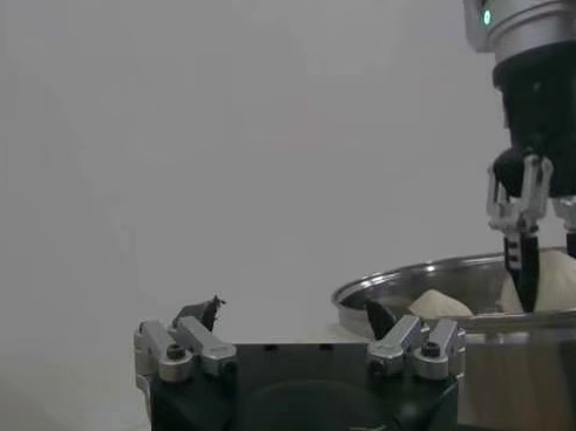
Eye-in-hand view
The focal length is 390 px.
Give me the depth of point x=19, y=86.
0.595 m
I'd like the distance from the camera to point x=494, y=308.
0.438 m
distance point x=19, y=86 and point x=434, y=183
0.727 m
